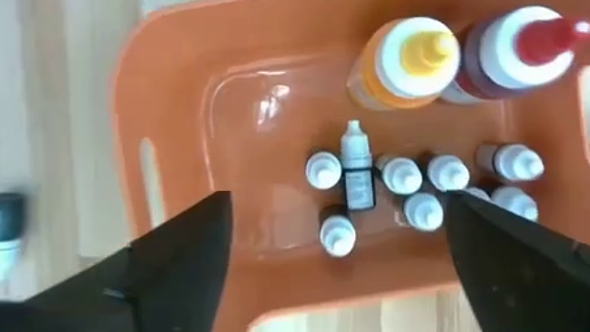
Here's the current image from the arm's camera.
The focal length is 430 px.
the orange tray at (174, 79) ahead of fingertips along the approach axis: 107 mm
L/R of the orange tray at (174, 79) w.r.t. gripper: left
